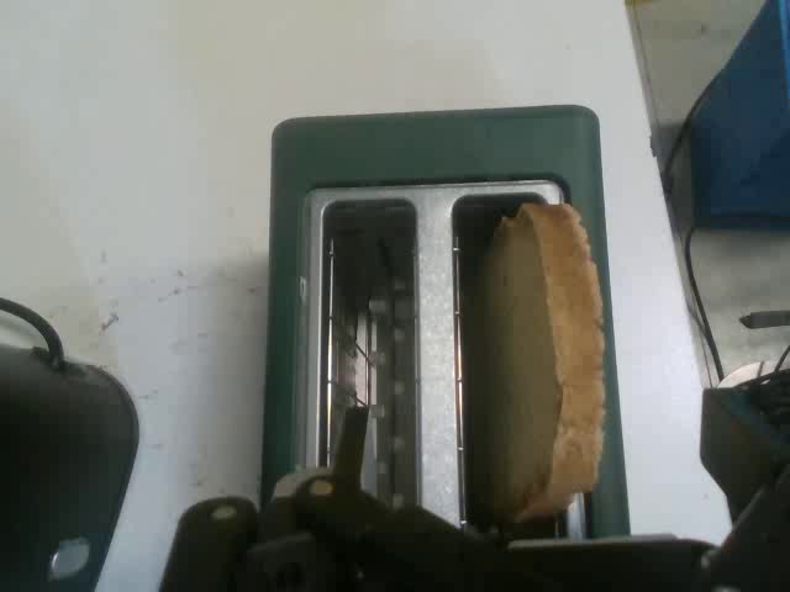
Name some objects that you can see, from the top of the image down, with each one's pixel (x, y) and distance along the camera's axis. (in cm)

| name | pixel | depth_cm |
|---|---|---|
| blue box | [740, 133] | 83.8 |
| green toaster | [380, 226] | 30.8 |
| bread slice | [535, 397] | 23.3 |

